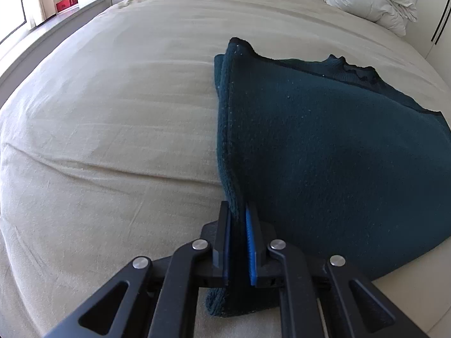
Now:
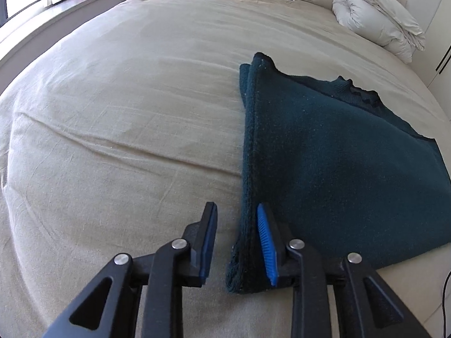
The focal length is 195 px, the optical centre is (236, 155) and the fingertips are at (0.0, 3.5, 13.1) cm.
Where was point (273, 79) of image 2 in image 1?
[252, 66]
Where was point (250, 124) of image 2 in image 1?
[224, 122]
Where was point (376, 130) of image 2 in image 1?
[377, 109]
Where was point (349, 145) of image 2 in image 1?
[348, 132]
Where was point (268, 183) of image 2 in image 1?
[249, 192]
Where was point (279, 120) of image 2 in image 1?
[258, 113]
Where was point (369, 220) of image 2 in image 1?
[378, 219]
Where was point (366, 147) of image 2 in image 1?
[368, 131]
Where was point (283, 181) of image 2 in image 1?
[268, 187]
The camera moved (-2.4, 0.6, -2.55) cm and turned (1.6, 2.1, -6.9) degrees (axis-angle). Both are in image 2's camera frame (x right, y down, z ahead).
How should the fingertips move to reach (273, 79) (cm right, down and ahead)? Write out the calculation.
Same point in image 1: (252, 66)
Lens distortion: too large to triangulate
Depth ≈ 21.5 cm
Right of the camera ≈ 4.4 cm
Down from the camera ≈ -8.9 cm
Offset = (right, down, depth) - fingertips = (4.4, -8.9, 21.5) - (0.0, 3.5, 13.1) = (4.4, -12.4, 8.4) cm
Between the fingers? no
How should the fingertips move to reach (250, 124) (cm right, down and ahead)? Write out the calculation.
Same point in image 1: (224, 122)
Lens distortion: small
Without the rotation = (224, 122) rotated by (-1.6, -2.1, 6.9) degrees = (221, 126)
Parallax in x = 221 - 250 = -29 px
Pixels from centre = 221 - 236 = -15 px
Depth = (focal length × move right - pixels from centre × move ahead) / parallax = (195 × (-2.4) - (-15) × (-2.55)) / (-29) = (-468 - 38.25) / (-29) = -506.25 / (-29) = 17.5 cm
Right of the camera = (x - centre x) × depth / focal length = (250 - 236) × 17.5 / 195 = 1.3 cm
Down from the camera = (y - centre y) × depth / focal length = (124 - 155) × 17.5 / 195 = -2.8 cm
Offset = (right, down, depth) - fingertips = (1.3, -2.8, 17.5) - (0.0, 3.5, 13.1) = (1.3, -6.3, 4.4) cm
Between the fingers? no
